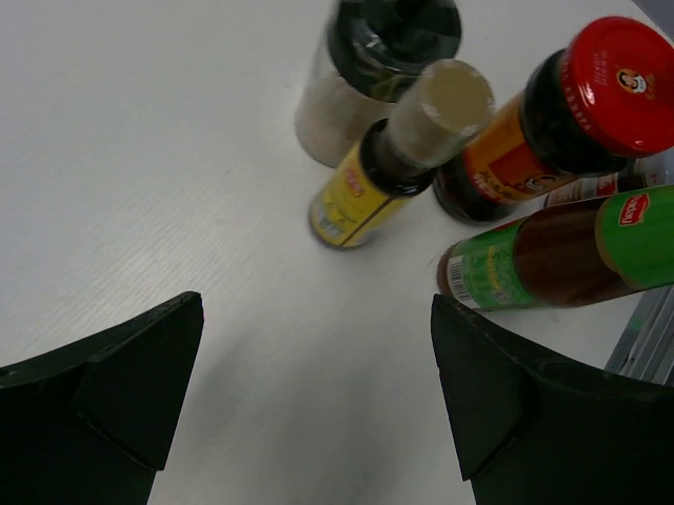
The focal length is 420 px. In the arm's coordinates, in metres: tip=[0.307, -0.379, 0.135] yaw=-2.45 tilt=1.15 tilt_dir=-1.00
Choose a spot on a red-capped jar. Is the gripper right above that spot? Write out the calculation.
Red-capped jar: at (593, 110)
Spot straight below the gripper: (273, 327)
Error right in the picture ≈ 0.114 m
Error up in the picture ≈ 0.082 m
Picture right, in the arm's axes = (cos(yaw), sin(yaw)) = (cos(-2.45), sin(-2.45)) = (-0.770, -0.638)
Picture up, in the arm's axes = (-sin(yaw), cos(yaw)) = (0.638, -0.770)
Move = error right · picture right + error up · picture up = 0.114 · (-0.770, -0.638) + 0.082 · (0.638, -0.770) = (-0.035, -0.136) m
New position = tip + move = (0.307, -0.379) + (-0.035, -0.136) = (0.272, -0.515) m
Length of the move = √((-0.035)² + (-0.136)²) = 0.140 m
Lined up (within 0.02 m)? 0.140 ≥ 0.02, so no
